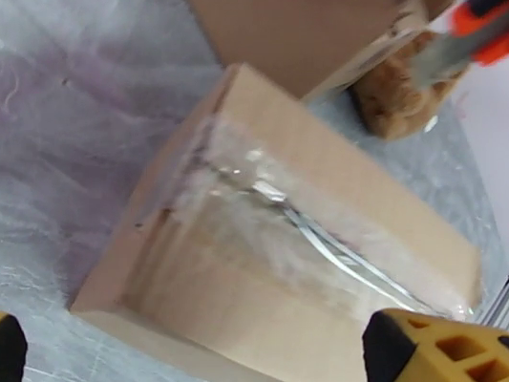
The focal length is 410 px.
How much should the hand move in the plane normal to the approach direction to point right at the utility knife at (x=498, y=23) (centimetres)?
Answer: Shift 11.3 cm right and 7.2 cm up.
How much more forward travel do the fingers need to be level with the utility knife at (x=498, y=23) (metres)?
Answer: 0.064 m more.
